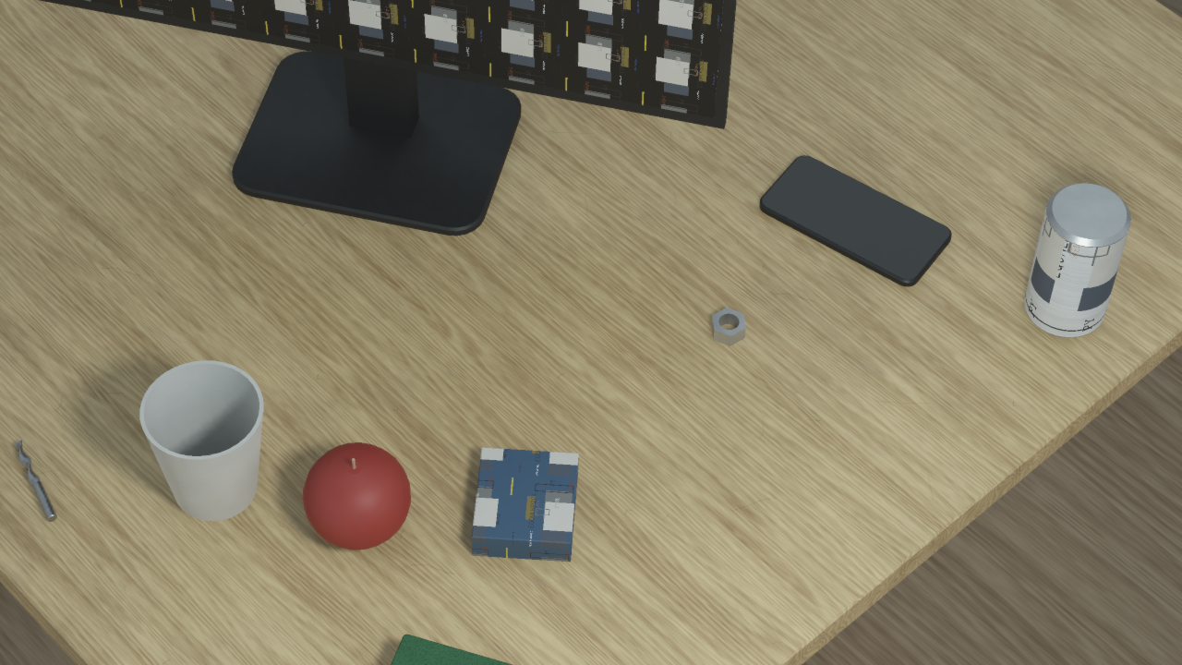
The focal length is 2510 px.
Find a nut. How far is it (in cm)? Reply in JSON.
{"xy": [731, 320], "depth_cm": 203.1}
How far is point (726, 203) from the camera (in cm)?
211.7
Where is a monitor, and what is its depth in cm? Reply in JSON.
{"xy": [440, 126], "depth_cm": 215.2}
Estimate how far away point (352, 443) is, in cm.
187.9
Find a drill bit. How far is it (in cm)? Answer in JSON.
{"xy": [36, 484], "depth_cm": 191.9}
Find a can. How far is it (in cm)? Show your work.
Position in the image: (1077, 259)
Edges: (1059, 336), (1095, 184)
Apparent span = √((1095 - 1059)² + (336 - 184)²) = 156 px
True span ≈ 13.2 cm
Depth = focal length · true span / apparent span = 2510 · 13.2 / 156 = 212.4 cm
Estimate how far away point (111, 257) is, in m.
2.070
